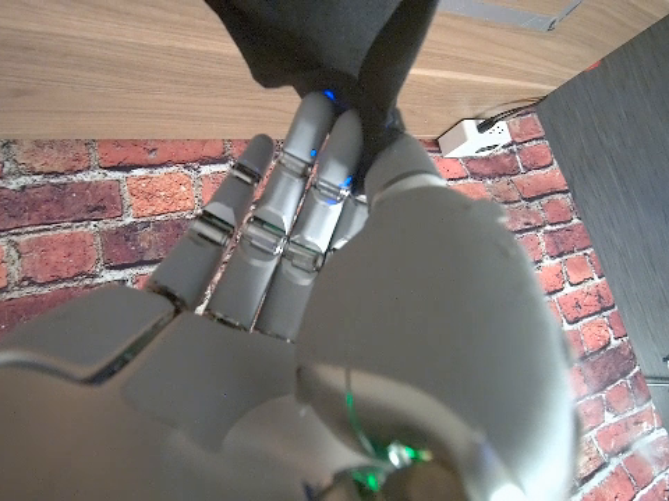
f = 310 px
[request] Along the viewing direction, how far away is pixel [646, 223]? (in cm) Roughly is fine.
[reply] 147 cm
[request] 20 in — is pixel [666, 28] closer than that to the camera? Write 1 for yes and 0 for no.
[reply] 0
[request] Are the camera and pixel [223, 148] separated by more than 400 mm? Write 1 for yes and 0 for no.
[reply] 1
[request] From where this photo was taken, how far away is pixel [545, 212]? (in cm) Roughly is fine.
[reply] 82 cm
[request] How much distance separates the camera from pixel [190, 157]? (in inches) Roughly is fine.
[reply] 19 in
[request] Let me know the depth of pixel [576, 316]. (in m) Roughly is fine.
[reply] 0.77 m
